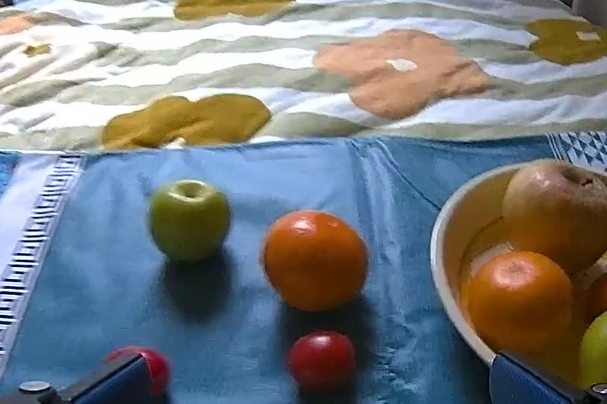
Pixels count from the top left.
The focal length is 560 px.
Prompt: Looking at the gripper camera image, is the green apple at <189, 210> wider than 0.11m?
[1] No [2] Yes
Response: [1]

Prompt: Is the large orange at <314, 261> narrow enough to fit between gripper fingers opened all the way to 0.082m?
[1] Yes [2] No
Response: [1]

Prompt: Can you tell me if the green apple at <189, 210> is right or left of the large orange at <314, 261> in this shot?
[1] right [2] left
Response: [2]

